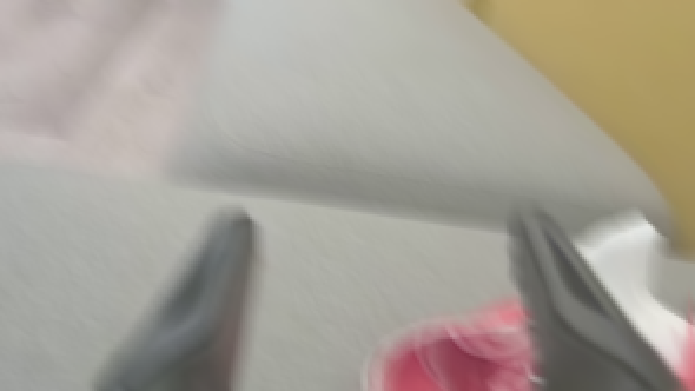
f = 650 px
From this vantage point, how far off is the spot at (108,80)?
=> It's about 59.5 in away.
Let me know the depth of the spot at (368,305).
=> 14.1 in or so.
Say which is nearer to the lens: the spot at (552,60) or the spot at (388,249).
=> The spot at (388,249), I think.
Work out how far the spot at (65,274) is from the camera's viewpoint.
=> Looks like 13.2 in.
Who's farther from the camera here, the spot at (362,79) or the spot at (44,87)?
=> The spot at (44,87), I'd say.
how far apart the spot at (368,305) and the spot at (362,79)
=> Looks like 17.5 in.
